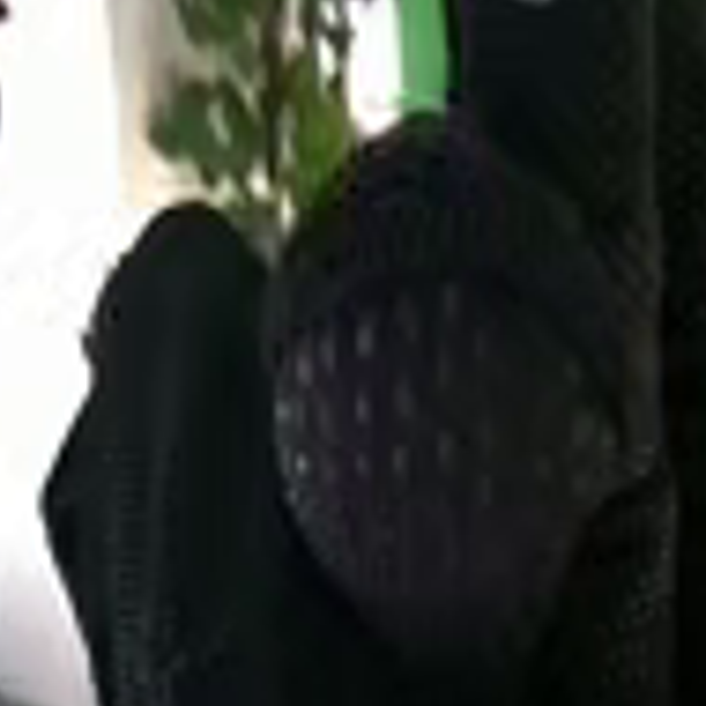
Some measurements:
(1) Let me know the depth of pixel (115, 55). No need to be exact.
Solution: Approximately 112 inches.
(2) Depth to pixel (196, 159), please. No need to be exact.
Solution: 119 inches or so.
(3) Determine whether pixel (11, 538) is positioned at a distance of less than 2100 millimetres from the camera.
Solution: No
